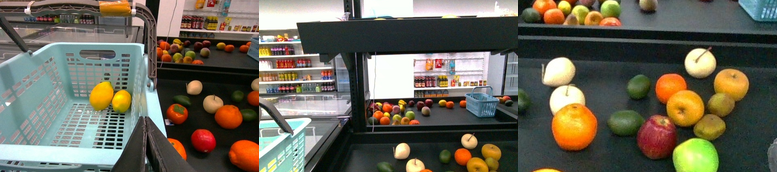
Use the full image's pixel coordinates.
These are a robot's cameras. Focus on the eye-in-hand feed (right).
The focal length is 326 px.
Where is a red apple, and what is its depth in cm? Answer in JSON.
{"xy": [657, 136], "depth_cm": 64.5}
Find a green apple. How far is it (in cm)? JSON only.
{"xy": [695, 161], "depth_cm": 58.6}
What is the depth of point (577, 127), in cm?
65.4
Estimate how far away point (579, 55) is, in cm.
105.1
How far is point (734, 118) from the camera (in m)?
0.793
